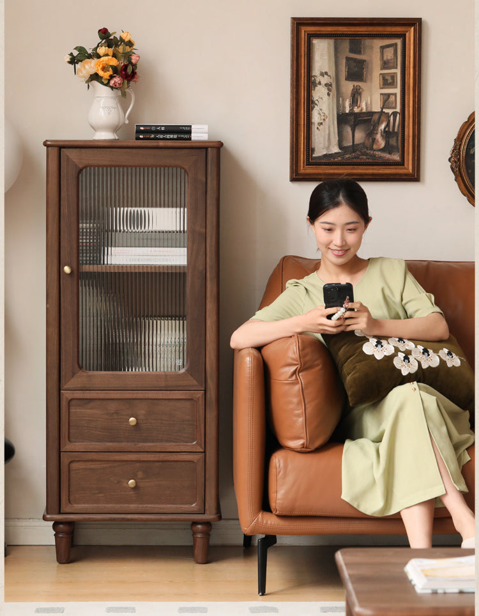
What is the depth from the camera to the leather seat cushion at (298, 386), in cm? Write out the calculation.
Edge pixels: (294, 336), (315, 450)
Physical size across the view ≈ 30.3 cm
Apparent size = √((315 − 294)² + (450 − 336)²) = 116 px
Focal length ≈ 1570 px
Distance = focal length × physical size / apparent size = 1570 × 30.3 / 116 = 410.1 cm
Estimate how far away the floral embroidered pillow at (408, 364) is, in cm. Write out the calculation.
Edge pixels: (337, 368), (474, 374)
Physical size across the view ≈ 36.1 cm
Apparent size = √((474 − 337)² + (374 − 368)²) = 137 px
Distance = focal length × physical size / apparent size = 1570 × 36.1 / 137 = 413.7 cm
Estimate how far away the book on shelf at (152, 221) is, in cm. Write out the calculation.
Edge pixels: (108, 219), (186, 220)
Physical size across the view ≈ 22.2 cm
Apparent size = √((186 − 108)² + (220 − 219)²) = 78 px
Distance = focal length × physical size / apparent size = 1570 × 22.2 / 78 = 446.8 cm
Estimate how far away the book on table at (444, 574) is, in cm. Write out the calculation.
Edge pixels: (406, 575), (475, 574)
Physical size across the view ≈ 12.8 cm
Apparent size = √((475 − 406)² + (575 − 574)²) = 69 px
Distance = focal length × physical size / apparent size = 1570 × 12.8 / 69 = 291.2 cm
